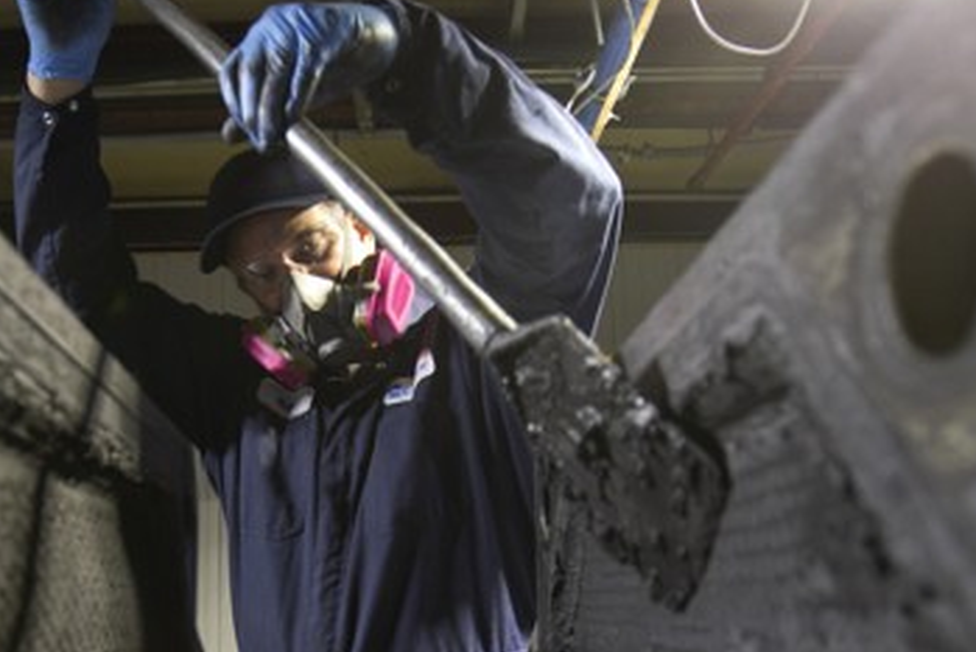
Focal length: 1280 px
the blue glove at pixel x=303, y=65 depth (from camera):
3.3 ft
camera range to the spot at x=446, y=535:
4.1 ft
camera range to the spot at x=269, y=76:
3.2 ft
the spot at x=454, y=647 camera range:
4.0 ft
the blue glove at pixel x=303, y=65 to the spot at x=269, y=76 straight line:
0.1 ft
camera range to the spot at x=398, y=547:
4.0 ft
the spot at x=454, y=647 to the spot at x=446, y=535 dist:
0.4 ft
